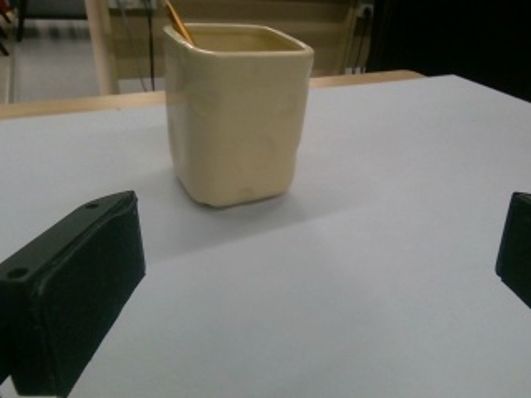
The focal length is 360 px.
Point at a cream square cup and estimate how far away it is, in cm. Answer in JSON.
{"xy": [236, 78], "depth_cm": 20.6}
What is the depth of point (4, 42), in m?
2.915
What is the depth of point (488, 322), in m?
0.210
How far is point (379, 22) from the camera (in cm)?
151.0
